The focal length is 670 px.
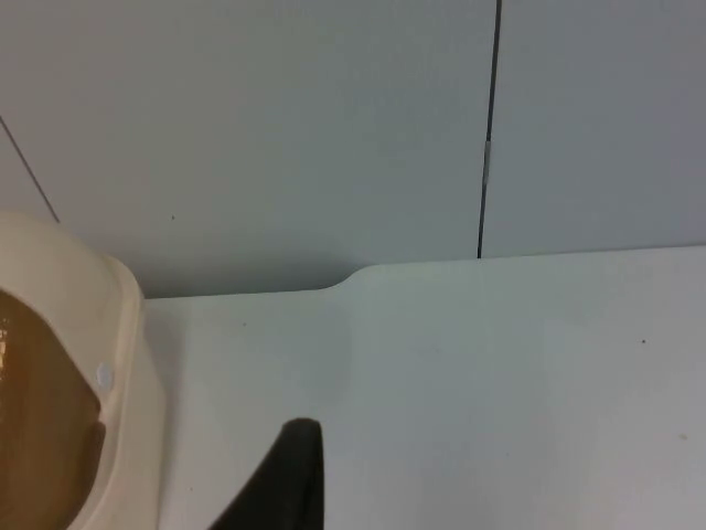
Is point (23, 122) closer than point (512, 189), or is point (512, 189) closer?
point (23, 122)

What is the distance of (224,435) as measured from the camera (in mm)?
567

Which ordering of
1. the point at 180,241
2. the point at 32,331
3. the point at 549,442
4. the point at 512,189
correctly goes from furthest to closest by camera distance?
1. the point at 180,241
2. the point at 512,189
3. the point at 549,442
4. the point at 32,331

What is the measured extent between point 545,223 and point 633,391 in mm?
171

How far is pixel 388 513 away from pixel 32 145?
1.344ft

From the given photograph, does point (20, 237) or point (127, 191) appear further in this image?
point (127, 191)

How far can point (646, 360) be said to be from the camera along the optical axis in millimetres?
577

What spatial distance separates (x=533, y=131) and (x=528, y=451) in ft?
0.831

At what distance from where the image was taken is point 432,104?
20.41 inches

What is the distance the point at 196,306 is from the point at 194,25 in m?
0.291

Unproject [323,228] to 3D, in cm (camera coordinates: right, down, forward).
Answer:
(-2.7, -5.4, 63.7)

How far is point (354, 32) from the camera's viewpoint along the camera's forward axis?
469 millimetres

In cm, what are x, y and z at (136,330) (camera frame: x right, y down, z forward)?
(-15.6, 3.3, 48.8)

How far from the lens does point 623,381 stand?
22.23 inches

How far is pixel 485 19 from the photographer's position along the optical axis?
46.0 centimetres

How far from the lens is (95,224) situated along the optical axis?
0.634 m

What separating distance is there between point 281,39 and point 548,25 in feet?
0.604

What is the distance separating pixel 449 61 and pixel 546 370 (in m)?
0.270

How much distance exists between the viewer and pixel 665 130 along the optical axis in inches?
21.29

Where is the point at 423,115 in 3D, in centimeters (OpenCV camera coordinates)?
(5.6, -13.2, 52.7)

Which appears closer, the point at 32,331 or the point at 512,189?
the point at 32,331

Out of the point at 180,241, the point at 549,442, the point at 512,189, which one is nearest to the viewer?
the point at 549,442

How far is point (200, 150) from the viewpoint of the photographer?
55.9cm
